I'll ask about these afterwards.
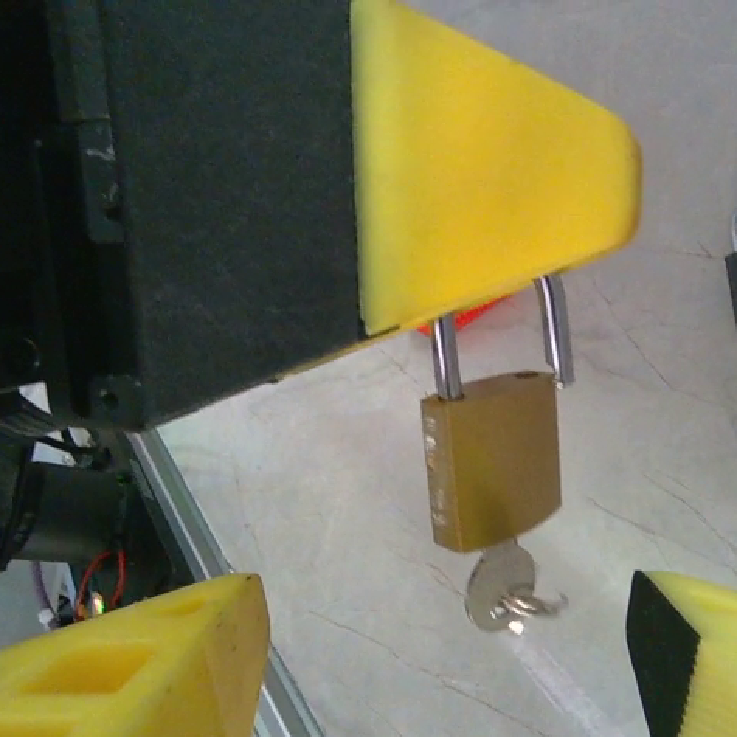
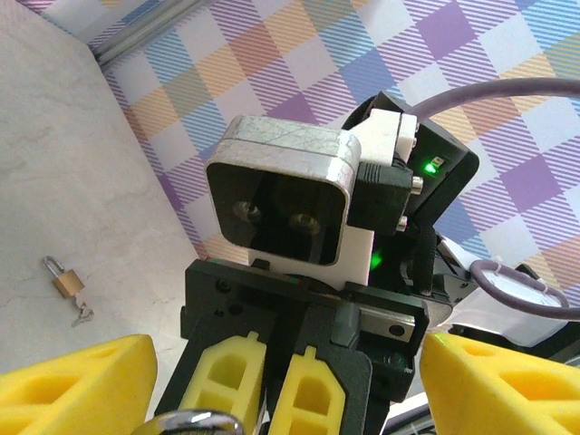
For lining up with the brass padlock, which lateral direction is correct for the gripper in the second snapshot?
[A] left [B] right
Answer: A
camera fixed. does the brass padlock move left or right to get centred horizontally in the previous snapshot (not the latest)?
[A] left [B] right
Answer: A
